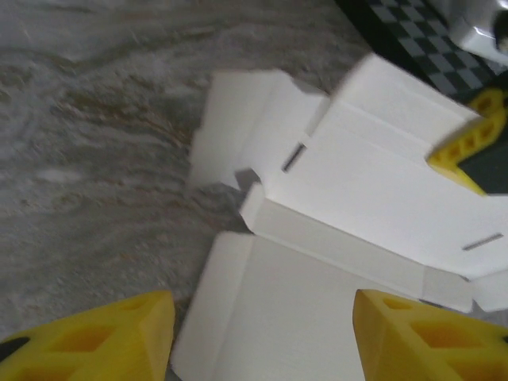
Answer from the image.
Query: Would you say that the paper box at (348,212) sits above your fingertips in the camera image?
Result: yes
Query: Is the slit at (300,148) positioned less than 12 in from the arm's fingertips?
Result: yes
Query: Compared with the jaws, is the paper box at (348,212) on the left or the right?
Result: right
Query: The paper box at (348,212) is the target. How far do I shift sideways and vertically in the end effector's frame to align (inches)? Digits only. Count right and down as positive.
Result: (3.2, 2.9)
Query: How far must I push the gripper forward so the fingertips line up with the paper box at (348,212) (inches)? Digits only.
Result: 7.5
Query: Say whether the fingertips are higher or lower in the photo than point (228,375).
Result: higher
